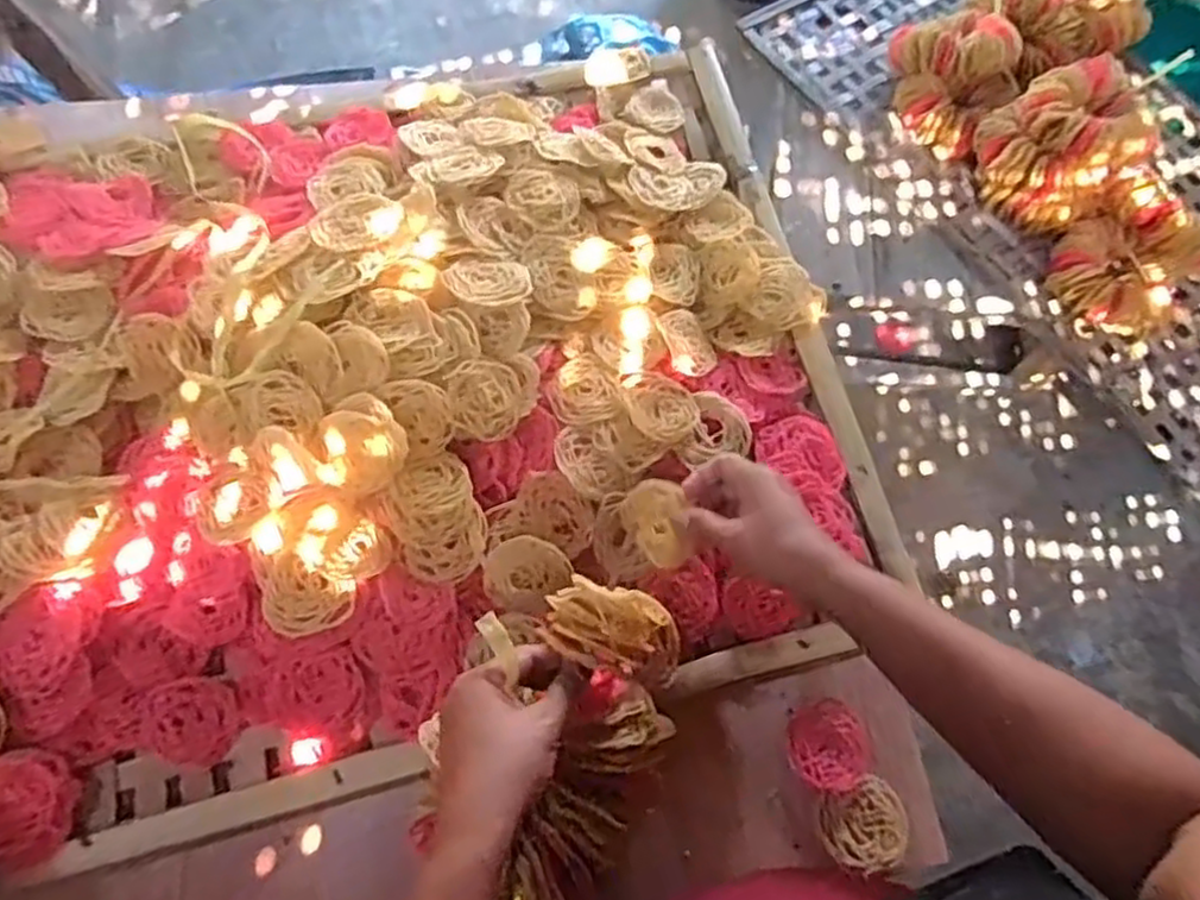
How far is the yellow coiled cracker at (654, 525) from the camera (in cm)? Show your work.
Endpoints: (649, 480), (667, 571)
Actual span ≈ 7.0 cm
Span in pixels = √((667 - 649)² + (571 - 480)²) = 93 px
Focal length ≈ 840 px
Distance from the camera = focal length · actual span / span in pixels = 840 · 7.0 / 93 = 63.2 cm
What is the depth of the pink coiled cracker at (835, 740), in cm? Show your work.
Endpoints: (830, 698), (830, 794)
Actual span ≈ 7.2 cm
Span in pixels = 794 - 698 = 96 px
Distance from the camera = focal length · actual span / span in pixels = 840 · 7.2 / 96 = 63.0 cm
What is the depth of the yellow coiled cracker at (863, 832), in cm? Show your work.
Endpoints: (869, 773), (869, 878)
Actual span ≈ 7.6 cm
Span in pixels = 878 - 773 = 105 px
Distance from the camera = focal length · actual span / span in pixels = 840 · 7.6 / 105 = 60.8 cm
